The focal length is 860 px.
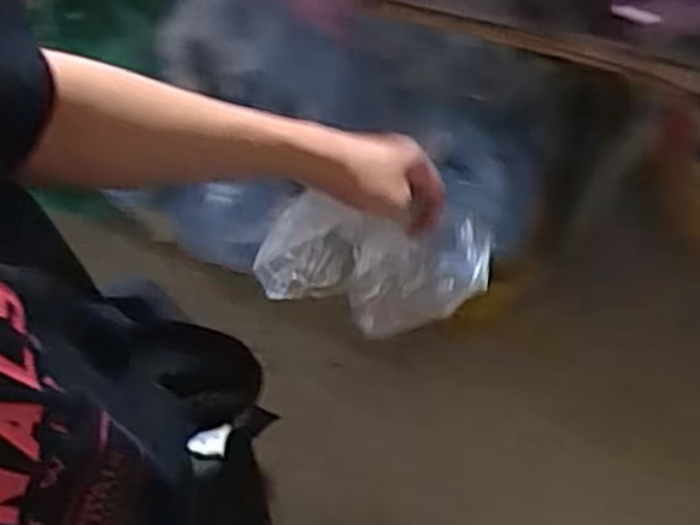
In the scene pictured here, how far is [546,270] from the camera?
4.547 feet

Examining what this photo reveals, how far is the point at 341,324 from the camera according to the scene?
1.490 metres

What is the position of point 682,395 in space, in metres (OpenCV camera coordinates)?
(0.571, 0.229, 1.465)

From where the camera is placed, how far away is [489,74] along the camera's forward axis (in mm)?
1110

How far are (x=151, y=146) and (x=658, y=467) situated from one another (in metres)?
1.193

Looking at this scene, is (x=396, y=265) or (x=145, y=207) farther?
(x=145, y=207)

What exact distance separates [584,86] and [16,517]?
109.0 centimetres

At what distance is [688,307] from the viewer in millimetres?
1463

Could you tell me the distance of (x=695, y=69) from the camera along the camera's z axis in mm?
731

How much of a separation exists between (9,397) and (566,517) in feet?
4.072

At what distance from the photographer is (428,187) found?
0.709 metres

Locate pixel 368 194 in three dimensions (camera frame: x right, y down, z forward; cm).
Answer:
(1.4, -5.1, 64.7)

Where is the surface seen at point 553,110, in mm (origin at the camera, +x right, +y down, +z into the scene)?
(287, -214, 1204)

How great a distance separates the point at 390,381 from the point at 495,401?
0.600ft

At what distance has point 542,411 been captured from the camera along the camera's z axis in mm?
1430

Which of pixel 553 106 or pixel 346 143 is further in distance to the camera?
pixel 553 106

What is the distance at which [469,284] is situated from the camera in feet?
2.400

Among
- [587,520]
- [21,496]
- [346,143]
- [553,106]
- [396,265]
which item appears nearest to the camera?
[21,496]

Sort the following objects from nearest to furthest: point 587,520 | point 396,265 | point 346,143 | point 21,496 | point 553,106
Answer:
point 21,496 < point 346,143 < point 396,265 < point 553,106 < point 587,520

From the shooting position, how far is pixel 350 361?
4.936 feet

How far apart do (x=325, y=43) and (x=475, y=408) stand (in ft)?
2.156

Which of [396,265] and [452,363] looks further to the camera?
[452,363]

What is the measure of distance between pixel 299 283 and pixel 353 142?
16.7cm
